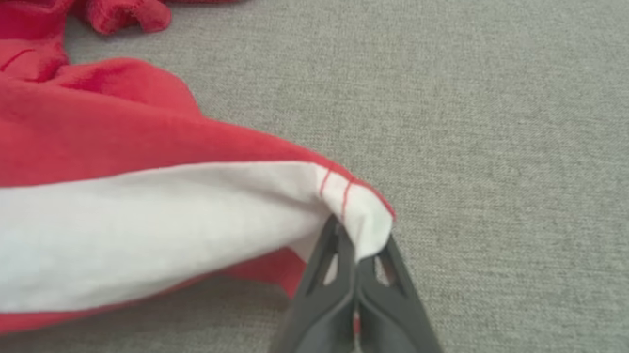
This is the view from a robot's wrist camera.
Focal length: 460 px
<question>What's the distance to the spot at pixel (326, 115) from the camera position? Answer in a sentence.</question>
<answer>The spot at pixel (326, 115) sits about 187 millimetres away.</answer>
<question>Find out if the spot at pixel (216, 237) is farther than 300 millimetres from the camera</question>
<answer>Nope.</answer>
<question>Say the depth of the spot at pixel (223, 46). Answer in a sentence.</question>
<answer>That's 219 millimetres.</answer>
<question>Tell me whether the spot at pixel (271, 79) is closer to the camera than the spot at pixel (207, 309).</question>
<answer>Nope.</answer>
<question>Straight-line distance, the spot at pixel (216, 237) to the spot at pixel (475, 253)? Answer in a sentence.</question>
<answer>It's about 83 millimetres.</answer>
